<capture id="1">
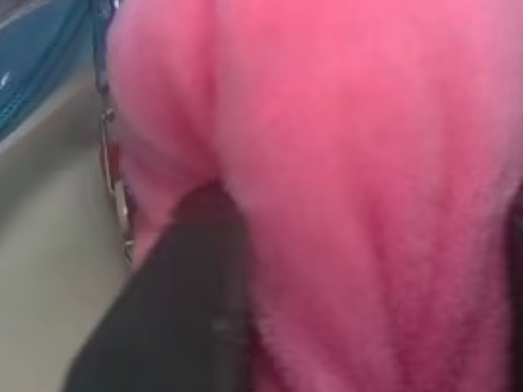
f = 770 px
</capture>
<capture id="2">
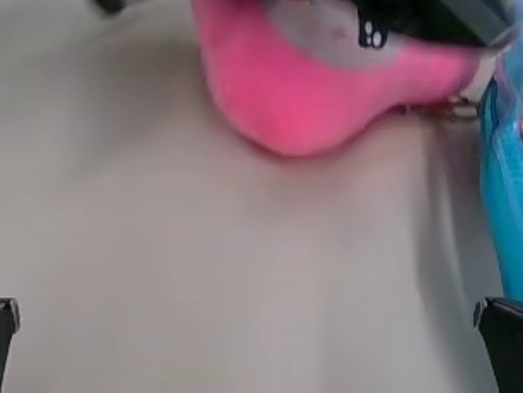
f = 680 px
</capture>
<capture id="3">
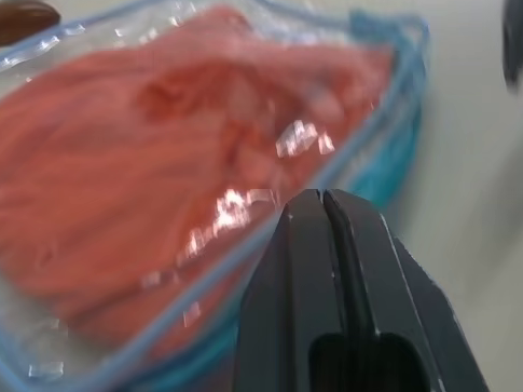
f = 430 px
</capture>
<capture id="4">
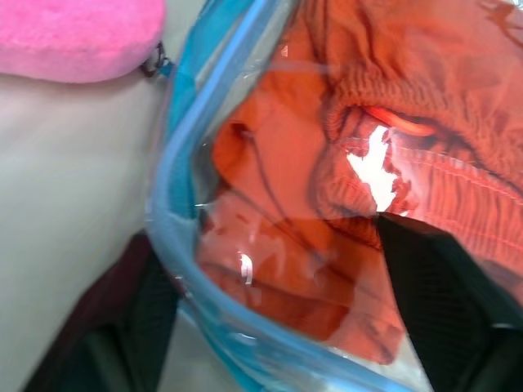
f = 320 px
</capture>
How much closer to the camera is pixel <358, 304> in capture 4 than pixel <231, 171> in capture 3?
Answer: 5 centimetres.
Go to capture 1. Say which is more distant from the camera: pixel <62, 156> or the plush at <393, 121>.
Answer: Pixel <62, 156>.
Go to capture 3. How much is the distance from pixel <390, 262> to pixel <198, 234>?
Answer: 8 centimetres.
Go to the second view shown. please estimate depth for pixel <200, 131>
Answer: 24 centimetres.
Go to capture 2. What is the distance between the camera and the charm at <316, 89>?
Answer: 21 centimetres.
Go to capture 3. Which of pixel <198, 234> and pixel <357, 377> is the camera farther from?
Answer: Pixel <198, 234>.
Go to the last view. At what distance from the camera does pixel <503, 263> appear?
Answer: 11 centimetres.
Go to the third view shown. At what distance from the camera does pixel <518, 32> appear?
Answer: 16 centimetres.
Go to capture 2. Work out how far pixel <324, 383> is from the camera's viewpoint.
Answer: 18 centimetres.
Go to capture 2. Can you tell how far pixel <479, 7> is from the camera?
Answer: 15 centimetres.
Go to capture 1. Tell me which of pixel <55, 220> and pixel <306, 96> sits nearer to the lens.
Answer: Pixel <306, 96>.
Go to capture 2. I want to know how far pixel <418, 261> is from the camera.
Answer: 21 centimetres.
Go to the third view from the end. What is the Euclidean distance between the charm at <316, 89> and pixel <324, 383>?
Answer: 9 centimetres.
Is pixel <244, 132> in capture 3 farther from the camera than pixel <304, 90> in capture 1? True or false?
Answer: True.
